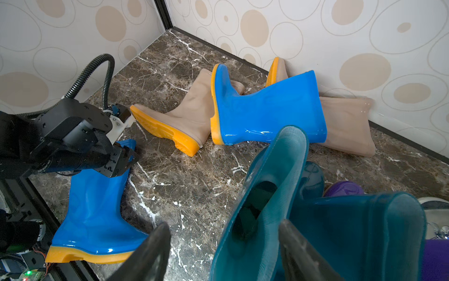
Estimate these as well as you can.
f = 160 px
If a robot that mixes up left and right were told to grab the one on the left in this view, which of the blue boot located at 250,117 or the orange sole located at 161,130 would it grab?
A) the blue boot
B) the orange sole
A
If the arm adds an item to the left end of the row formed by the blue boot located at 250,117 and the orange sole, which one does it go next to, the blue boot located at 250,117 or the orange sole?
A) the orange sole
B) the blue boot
A
